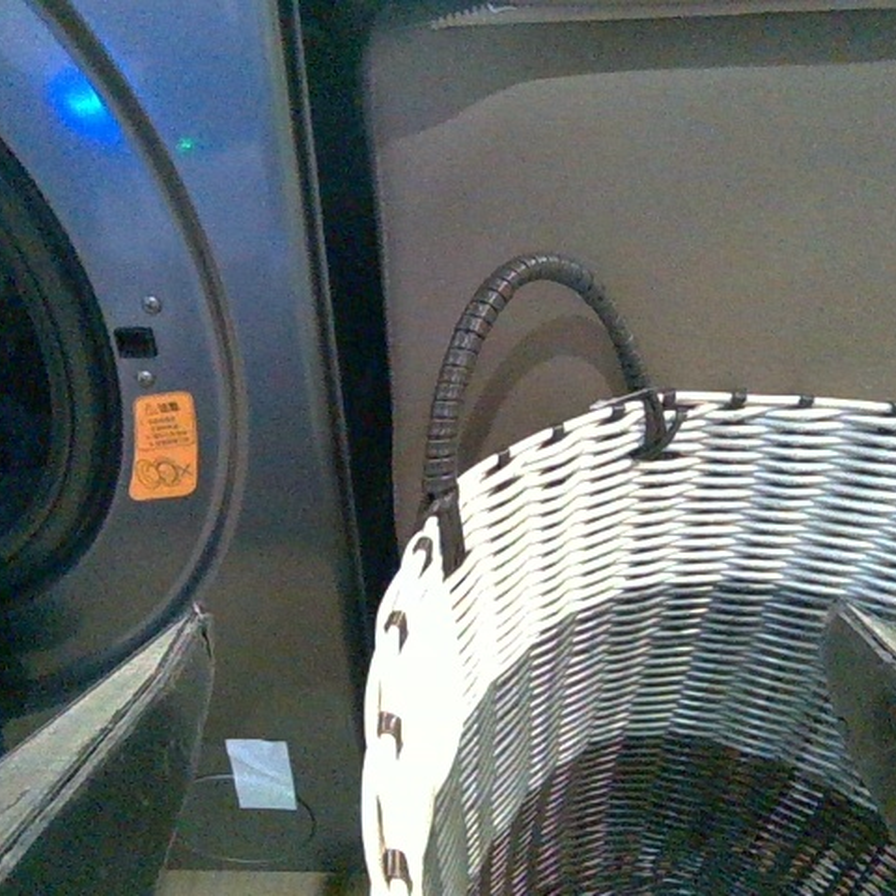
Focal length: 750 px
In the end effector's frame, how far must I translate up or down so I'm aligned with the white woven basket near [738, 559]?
Down by 18.3 centimeters
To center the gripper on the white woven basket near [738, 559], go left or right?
Right
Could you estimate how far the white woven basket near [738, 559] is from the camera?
40.8 centimeters
